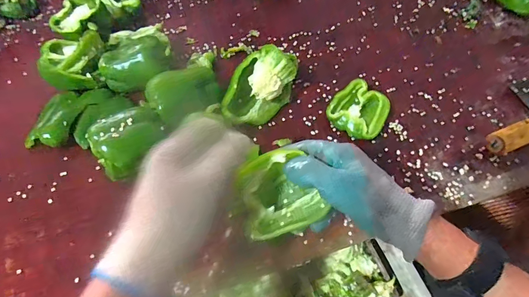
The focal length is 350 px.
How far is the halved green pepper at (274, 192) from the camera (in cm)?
34.2
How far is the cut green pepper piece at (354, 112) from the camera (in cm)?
48.8
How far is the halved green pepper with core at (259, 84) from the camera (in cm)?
47.1
